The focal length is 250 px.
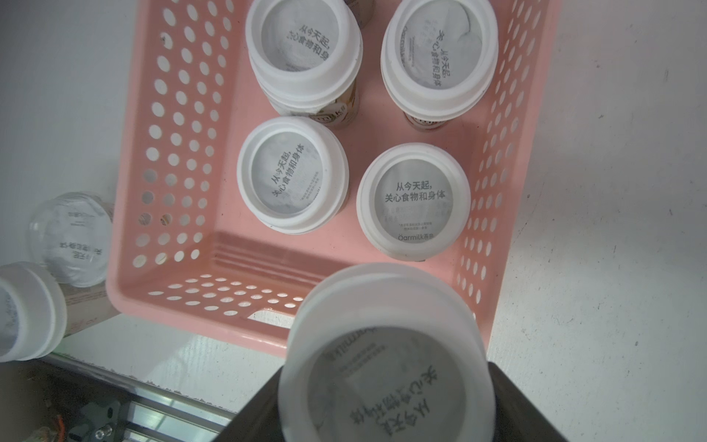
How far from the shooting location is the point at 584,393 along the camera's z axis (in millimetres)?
222

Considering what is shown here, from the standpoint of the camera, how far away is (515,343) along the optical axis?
0.739ft

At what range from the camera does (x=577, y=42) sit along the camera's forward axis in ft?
0.70

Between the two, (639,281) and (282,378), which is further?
(639,281)

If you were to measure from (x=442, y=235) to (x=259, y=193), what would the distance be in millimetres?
123

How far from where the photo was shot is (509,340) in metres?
0.23

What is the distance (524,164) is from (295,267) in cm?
19.9

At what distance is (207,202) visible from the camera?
23.6 cm

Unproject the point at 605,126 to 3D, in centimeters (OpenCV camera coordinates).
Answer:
(20.3, -8.5, 21.3)

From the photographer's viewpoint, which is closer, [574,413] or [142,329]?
[574,413]

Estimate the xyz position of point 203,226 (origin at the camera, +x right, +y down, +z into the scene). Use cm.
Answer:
(-15.9, -0.4, 23.6)

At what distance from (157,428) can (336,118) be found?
34.6 centimetres

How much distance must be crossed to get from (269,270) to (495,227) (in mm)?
199

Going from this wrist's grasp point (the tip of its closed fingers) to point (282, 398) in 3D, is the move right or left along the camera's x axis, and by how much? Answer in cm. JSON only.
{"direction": "left", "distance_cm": 2.9}

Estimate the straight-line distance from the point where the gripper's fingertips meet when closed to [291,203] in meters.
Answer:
0.11

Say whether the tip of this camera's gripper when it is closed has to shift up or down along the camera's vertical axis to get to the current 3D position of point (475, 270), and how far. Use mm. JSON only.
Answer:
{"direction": "up", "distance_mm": 24}

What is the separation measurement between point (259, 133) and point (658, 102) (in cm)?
32.3

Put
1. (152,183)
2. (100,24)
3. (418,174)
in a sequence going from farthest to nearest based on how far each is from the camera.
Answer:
(100,24), (152,183), (418,174)

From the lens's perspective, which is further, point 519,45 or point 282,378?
point 519,45

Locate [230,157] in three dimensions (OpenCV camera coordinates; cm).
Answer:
(-13.4, -6.6, 23.8)

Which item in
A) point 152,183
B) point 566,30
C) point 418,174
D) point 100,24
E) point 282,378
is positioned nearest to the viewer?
point 282,378

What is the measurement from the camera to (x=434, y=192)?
158mm

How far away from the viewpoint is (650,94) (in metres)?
0.21

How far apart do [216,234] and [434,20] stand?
24.5 centimetres

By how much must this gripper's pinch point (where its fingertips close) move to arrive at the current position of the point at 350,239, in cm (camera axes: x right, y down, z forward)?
(-2.2, -4.3, 13.7)

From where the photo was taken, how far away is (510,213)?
14.6 cm

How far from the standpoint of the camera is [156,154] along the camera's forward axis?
18.9 centimetres
